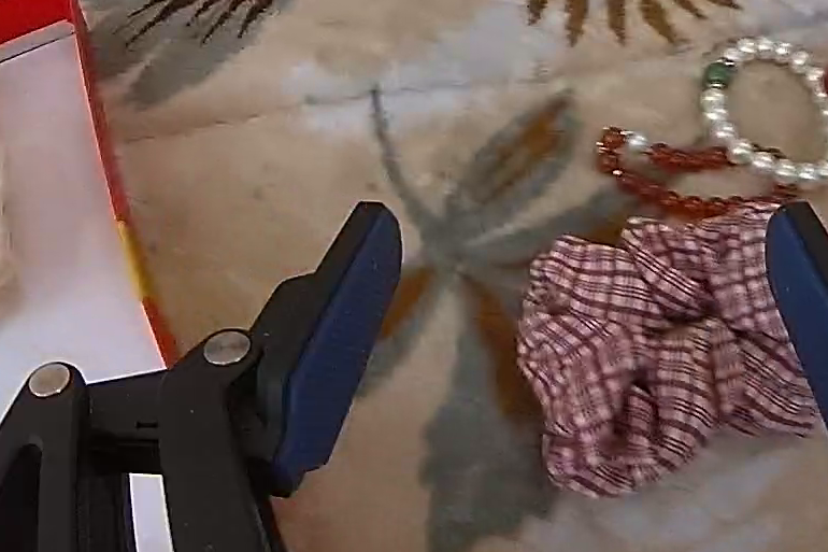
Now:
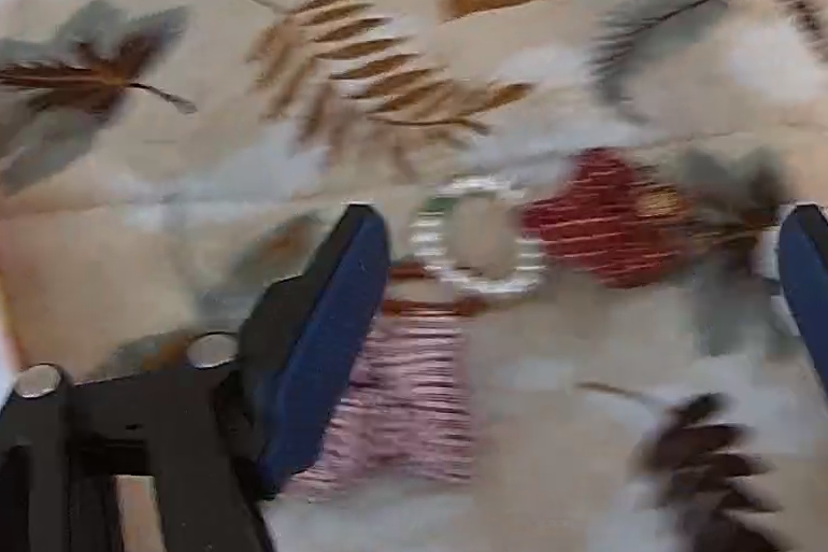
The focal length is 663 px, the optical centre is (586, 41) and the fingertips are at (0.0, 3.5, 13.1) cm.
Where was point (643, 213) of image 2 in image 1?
out of view
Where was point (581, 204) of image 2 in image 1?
out of view
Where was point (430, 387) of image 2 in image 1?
[771, 309]
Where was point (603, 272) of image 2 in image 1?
out of view
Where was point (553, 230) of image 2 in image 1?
out of view
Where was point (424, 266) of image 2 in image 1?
[726, 150]
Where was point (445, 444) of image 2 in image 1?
[793, 384]
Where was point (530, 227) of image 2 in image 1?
out of view
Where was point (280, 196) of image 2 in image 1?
[515, 78]
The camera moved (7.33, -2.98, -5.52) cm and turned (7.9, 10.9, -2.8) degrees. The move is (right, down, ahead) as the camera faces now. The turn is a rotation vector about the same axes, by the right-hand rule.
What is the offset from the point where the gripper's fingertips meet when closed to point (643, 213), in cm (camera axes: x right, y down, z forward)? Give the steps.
Match in image 1: out of view, so can't triangulate
Depth ≈ 31.0 cm
Right of the camera ≈ 2.7 cm
Down from the camera ≈ 8.2 cm
From the fingertips = (right, down, depth) − fingertips = (2.7, 8.2, 31.0) − (0.0, 3.5, 13.1) = (2.7, 4.7, 17.9) cm
Would the fingertips close on that exact spot? no
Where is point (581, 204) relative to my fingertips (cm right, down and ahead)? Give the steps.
Match in image 1: out of view, so can't triangulate
Depth ≈ 30.6 cm
Right of the camera ≈ -0.3 cm
Down from the camera ≈ 7.7 cm
From the fingertips = (right, down, depth) − fingertips = (-0.3, 7.7, 30.6) − (0.0, 3.5, 13.1) = (-0.3, 4.2, 17.5) cm
Would the fingertips close on that exact spot? no
